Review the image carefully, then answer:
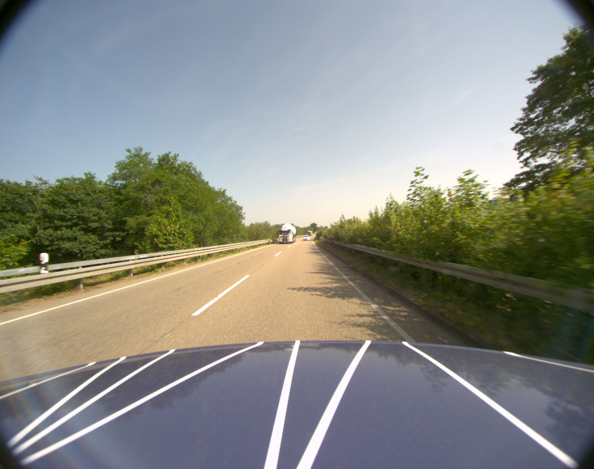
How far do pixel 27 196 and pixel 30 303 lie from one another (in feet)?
102

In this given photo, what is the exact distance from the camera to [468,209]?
438 cm

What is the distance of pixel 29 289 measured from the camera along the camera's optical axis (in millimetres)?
5416

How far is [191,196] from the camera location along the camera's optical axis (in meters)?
28.0

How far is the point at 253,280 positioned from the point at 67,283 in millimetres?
5509

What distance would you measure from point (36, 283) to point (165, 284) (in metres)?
3.04

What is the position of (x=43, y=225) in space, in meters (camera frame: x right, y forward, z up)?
(-27.11, 22.23, 1.16)

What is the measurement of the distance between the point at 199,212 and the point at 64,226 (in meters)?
13.8

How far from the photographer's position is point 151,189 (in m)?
23.1

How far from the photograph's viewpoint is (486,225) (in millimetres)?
4058

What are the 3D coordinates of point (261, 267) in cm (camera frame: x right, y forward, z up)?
(-197, 1123, -164)

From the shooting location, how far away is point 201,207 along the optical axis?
28.5 metres

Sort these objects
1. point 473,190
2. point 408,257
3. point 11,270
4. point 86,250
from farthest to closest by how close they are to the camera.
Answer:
point 86,250, point 11,270, point 408,257, point 473,190

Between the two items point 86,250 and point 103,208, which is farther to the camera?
point 103,208

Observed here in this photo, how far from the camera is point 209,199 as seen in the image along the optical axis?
105 ft

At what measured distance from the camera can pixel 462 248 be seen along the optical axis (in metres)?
4.30

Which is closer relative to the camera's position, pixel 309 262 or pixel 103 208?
pixel 309 262

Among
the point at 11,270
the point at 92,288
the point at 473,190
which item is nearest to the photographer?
the point at 473,190

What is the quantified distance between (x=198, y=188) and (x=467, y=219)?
33.2m

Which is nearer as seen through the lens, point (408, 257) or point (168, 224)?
point (408, 257)

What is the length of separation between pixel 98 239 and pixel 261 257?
21232 mm

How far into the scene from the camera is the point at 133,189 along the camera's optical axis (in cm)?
2280

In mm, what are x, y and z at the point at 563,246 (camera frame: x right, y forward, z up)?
(3195, 2511, -112)
